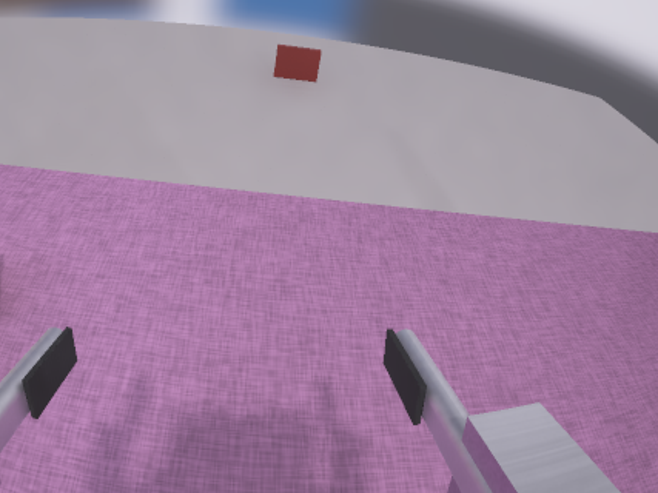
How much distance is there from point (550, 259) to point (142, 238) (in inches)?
15.10

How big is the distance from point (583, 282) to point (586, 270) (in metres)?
0.025

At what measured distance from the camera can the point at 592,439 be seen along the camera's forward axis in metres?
0.276

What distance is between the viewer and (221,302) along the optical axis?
1.040ft

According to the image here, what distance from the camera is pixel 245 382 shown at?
272mm

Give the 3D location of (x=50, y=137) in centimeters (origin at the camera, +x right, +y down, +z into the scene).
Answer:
(-144.3, -53.8, 205.0)

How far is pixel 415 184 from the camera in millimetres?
2365

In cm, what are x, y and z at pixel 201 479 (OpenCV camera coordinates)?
(-6.3, 12.5, 21.8)

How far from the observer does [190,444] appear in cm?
23.2

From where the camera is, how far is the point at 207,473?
8.72 inches

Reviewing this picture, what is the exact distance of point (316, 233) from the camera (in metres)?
0.399

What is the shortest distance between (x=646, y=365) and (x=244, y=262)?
0.361 metres

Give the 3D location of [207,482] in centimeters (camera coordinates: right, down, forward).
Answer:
(-6.0, 12.6, 21.7)

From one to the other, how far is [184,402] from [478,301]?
0.792ft

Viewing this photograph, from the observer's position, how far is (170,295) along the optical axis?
1.022ft

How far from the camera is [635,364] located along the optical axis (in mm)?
339
